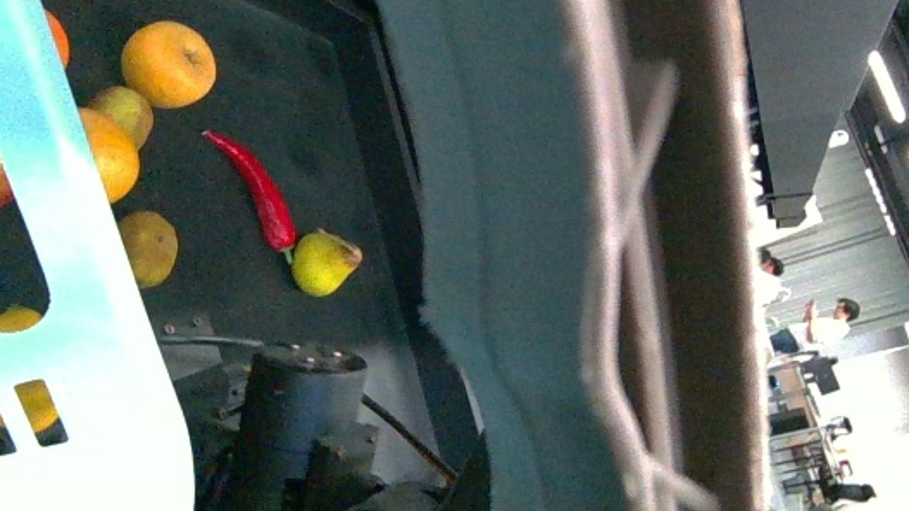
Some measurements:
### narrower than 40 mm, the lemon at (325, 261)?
no

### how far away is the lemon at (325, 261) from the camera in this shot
29.0 in.

